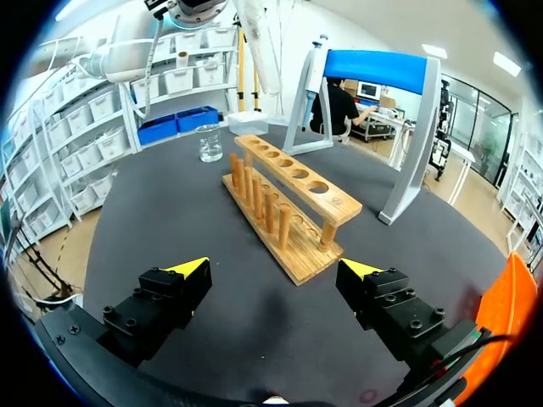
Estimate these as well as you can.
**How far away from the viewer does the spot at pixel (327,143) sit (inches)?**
19.0 in.

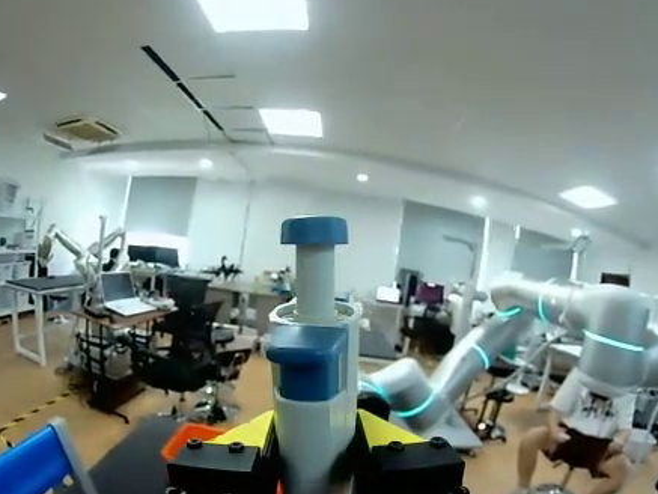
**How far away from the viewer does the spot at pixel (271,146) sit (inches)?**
150.4 in.

